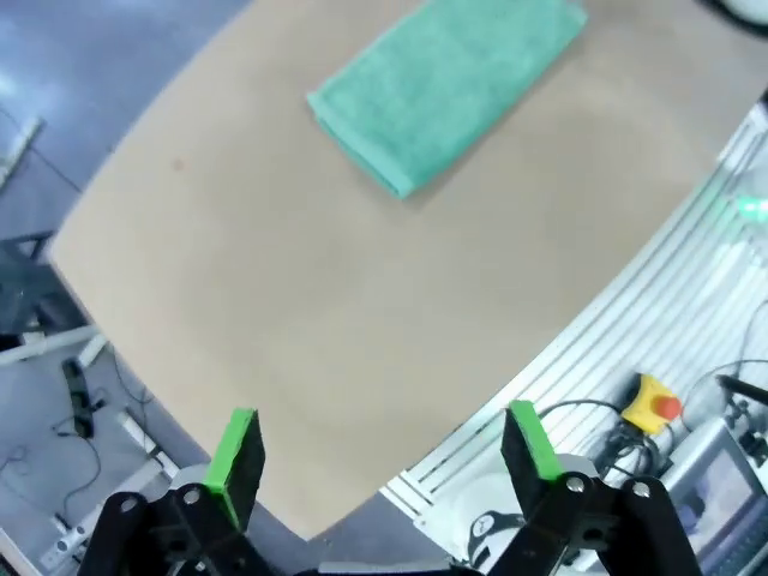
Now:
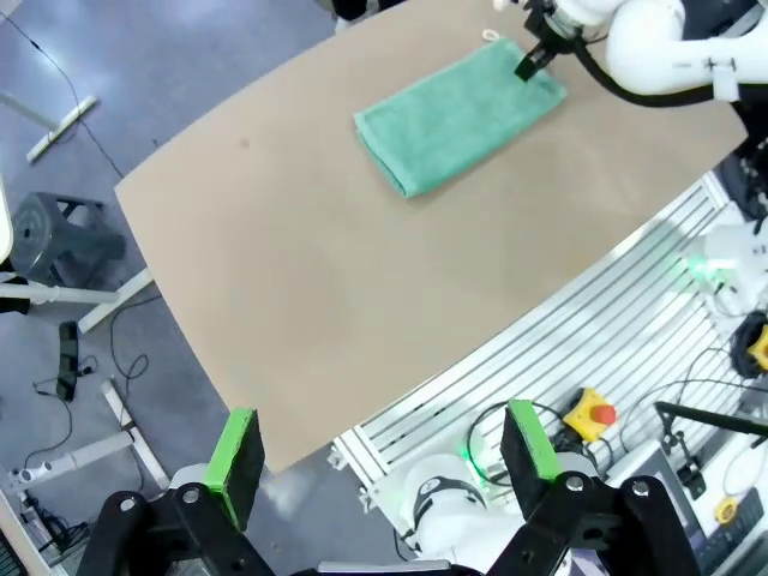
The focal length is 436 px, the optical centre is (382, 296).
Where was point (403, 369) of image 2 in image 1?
[434, 413]
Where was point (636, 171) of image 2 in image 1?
[682, 110]
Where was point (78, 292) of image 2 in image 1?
[64, 336]
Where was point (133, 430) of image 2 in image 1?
[160, 455]
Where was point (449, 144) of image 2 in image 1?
[444, 112]
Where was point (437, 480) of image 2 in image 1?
[490, 517]
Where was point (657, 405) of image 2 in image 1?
[717, 376]
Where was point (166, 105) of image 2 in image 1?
[113, 106]
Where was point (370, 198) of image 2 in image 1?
[352, 206]
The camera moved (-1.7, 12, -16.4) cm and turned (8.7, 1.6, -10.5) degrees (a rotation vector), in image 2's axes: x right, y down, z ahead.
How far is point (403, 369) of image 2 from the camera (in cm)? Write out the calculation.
Match in image 1: (434, 413)
Lens distortion: small
Corrected for the turn = (434, 413) rotated by (-8.7, -1.6, 10.5) degrees = (395, 494)
Disparity in y = 494 - 369 = 125 px
Pixels from centre = 494 - 296 = 198 px
Depth = (focal length * move down - pixels from centre * move ahead) / disparity = (436 * 12 - 198 * (-16.4)) / 125 = (5232 - (-3247.2)) / 125 = 8479.2 / 125 = 67.8 cm
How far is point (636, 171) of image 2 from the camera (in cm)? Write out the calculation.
Match in image 1: (682, 110)
Lens distortion: too large to triangulate
Depth: about 67.4 cm
